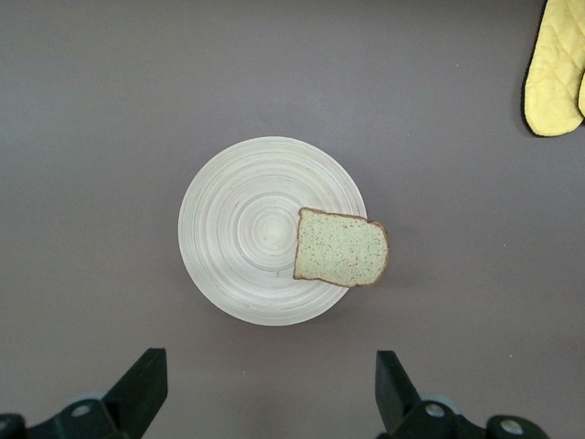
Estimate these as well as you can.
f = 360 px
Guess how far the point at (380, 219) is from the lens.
0.581 metres
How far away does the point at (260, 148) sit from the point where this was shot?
0.544 metres
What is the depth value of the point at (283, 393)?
0.619 metres
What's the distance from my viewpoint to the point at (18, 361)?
0.631 metres
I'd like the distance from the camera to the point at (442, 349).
0.598 metres
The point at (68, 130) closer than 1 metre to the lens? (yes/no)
Yes
